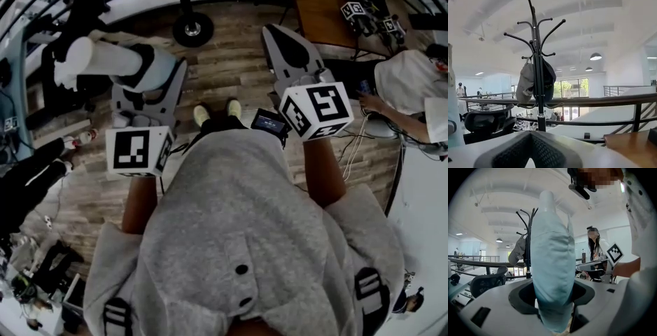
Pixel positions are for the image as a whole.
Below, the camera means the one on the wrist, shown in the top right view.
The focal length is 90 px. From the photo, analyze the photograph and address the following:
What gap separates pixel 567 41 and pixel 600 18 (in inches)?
74.89

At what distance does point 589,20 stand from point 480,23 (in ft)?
13.706

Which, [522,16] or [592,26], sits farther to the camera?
[592,26]

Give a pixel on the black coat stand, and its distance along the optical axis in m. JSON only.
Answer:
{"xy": [538, 57], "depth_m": 0.529}

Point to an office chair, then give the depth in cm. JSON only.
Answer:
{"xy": [485, 120], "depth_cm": 39.1}

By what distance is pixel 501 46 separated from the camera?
421.7 cm

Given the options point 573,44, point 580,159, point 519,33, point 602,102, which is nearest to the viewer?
point 580,159

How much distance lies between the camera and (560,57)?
5873 millimetres

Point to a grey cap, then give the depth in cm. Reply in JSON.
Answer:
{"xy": [530, 82], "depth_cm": 52.9}

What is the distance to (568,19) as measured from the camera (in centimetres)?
319.4

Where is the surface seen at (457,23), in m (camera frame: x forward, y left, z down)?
(1.718, 3.139, -2.261)

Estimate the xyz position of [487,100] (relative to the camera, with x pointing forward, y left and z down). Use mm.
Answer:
(1126, 979, 252)

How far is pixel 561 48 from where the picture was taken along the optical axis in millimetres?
5137

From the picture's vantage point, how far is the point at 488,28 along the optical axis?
2668 mm

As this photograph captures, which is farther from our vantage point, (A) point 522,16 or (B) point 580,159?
(A) point 522,16

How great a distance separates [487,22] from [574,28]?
3565mm

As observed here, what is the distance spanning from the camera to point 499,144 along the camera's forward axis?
0.196 ft

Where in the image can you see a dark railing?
[605,98]

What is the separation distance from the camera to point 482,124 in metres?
0.386

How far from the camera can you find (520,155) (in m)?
0.072

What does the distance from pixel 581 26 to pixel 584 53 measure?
7.012 ft
